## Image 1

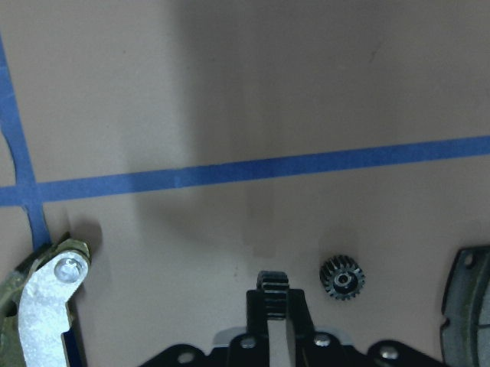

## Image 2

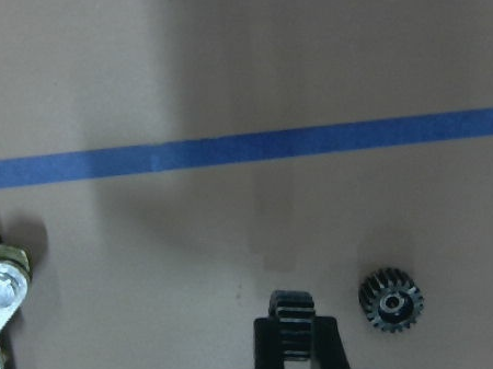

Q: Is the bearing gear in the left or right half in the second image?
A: right
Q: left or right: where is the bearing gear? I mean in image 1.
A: right
